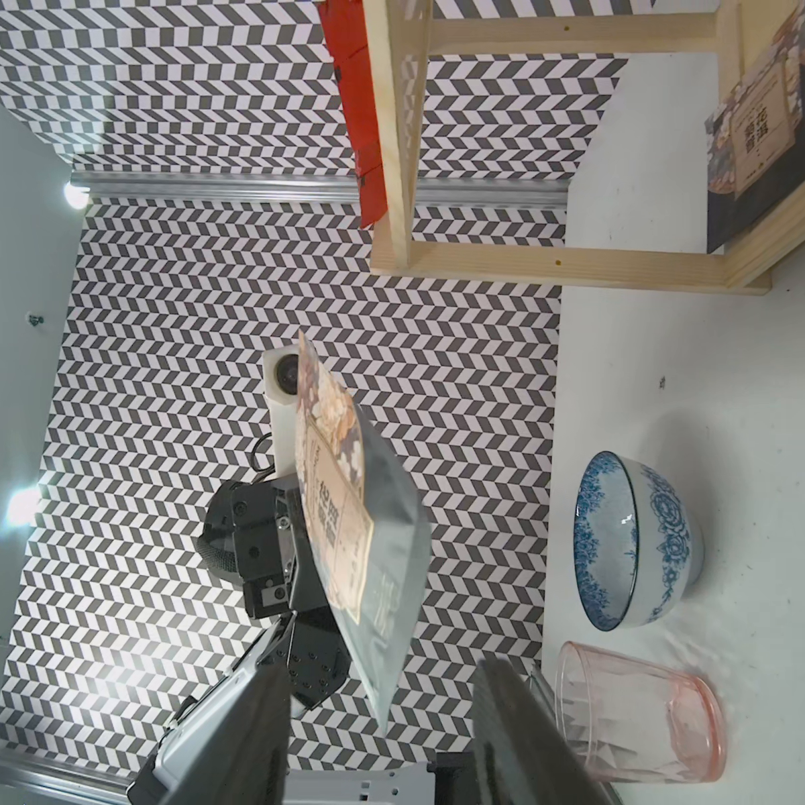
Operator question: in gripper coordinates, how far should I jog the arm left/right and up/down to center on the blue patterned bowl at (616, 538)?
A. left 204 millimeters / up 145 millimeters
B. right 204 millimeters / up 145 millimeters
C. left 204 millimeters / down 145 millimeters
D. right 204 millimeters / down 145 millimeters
D
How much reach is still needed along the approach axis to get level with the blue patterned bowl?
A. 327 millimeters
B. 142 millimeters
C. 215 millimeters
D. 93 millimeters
C
